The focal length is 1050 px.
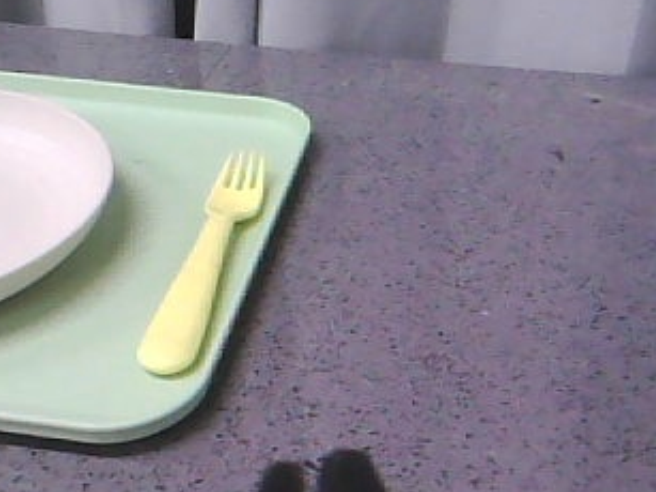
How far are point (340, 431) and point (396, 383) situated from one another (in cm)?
3.3

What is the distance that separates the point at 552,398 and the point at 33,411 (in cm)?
18.6

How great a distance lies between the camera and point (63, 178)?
503 mm

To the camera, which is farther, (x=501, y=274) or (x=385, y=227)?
(x=385, y=227)

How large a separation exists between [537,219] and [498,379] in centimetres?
12.3

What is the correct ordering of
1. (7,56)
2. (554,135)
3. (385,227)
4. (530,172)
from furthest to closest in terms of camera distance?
(7,56)
(554,135)
(530,172)
(385,227)

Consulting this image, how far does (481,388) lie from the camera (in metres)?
0.390

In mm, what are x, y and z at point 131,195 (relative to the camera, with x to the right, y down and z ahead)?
(-93, -24, 498)

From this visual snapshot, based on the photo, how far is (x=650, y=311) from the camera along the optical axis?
0.433m

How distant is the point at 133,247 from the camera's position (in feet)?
1.509

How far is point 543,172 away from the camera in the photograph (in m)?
0.533

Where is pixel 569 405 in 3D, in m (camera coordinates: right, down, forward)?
(0.087, 0.058, 0.383)

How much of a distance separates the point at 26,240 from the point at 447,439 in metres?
0.209

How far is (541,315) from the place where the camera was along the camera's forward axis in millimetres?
428

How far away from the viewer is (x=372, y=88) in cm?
61.4

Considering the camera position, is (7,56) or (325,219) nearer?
(325,219)

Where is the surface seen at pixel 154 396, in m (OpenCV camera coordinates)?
(-0.062, 0.054, 0.375)

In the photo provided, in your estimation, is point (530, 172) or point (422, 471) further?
point (530, 172)

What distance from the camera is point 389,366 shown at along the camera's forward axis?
15.68 inches

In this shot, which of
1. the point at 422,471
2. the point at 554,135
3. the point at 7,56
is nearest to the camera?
the point at 422,471

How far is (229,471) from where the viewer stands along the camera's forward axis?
0.350 metres

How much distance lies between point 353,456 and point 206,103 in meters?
0.475

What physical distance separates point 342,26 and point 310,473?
1.260ft
